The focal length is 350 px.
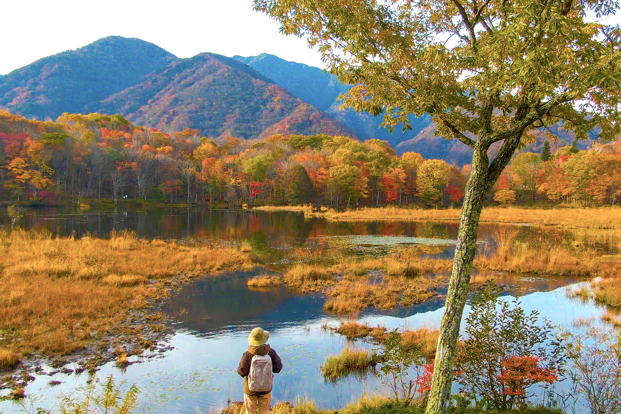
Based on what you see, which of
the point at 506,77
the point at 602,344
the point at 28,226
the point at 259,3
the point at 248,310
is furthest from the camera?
the point at 28,226

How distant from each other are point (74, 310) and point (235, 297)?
5.24 m

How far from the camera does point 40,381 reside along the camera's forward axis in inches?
284

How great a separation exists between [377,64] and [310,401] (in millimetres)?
5693

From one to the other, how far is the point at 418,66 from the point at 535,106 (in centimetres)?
155

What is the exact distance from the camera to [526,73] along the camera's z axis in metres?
3.31

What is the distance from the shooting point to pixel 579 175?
70507 millimetres

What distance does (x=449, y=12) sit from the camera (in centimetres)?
575

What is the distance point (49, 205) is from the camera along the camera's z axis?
68244 mm

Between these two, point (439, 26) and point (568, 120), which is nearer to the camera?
point (568, 120)

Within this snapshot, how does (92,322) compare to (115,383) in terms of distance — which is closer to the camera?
(115,383)

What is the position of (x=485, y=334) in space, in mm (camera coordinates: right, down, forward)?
(2975, 2163, 5984)

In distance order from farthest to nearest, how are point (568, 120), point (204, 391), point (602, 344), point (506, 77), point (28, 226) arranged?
point (28, 226) > point (602, 344) > point (204, 391) > point (568, 120) > point (506, 77)

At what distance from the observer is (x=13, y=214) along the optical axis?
137 feet

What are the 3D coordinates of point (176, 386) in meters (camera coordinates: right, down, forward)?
(-2.78, 3.71, 7.33)

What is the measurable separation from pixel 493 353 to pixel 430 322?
17.5ft

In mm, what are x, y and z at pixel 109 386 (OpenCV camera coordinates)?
(-2660, 2373, 4683)

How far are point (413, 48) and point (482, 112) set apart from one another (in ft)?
5.13

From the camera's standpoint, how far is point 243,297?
1391cm

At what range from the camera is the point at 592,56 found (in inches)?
151

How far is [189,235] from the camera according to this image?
31.2 meters

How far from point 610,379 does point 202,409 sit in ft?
24.0

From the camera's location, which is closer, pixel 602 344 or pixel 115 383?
pixel 115 383
